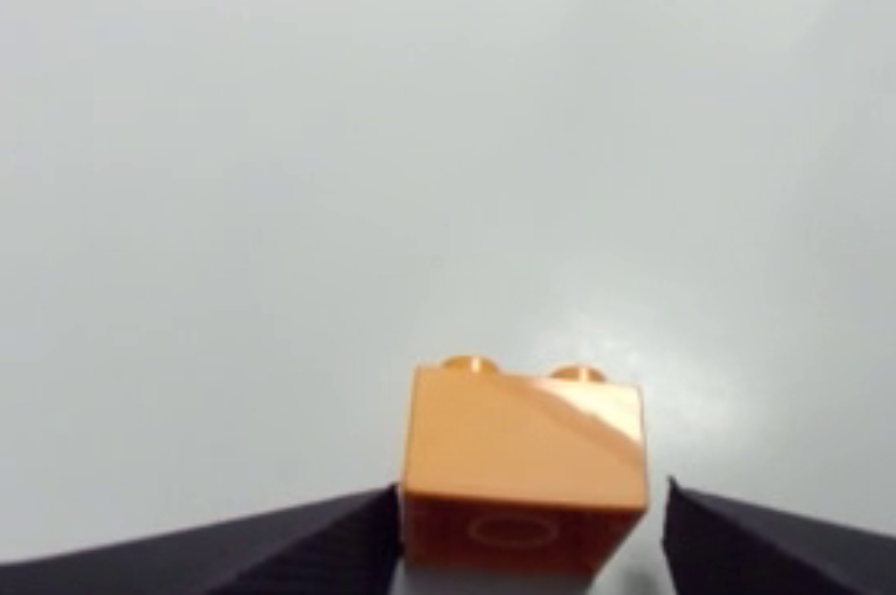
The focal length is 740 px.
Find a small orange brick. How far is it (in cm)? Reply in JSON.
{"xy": [528, 444], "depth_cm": 11.6}
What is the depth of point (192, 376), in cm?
12.5
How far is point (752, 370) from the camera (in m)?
0.145
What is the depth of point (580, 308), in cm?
14.7
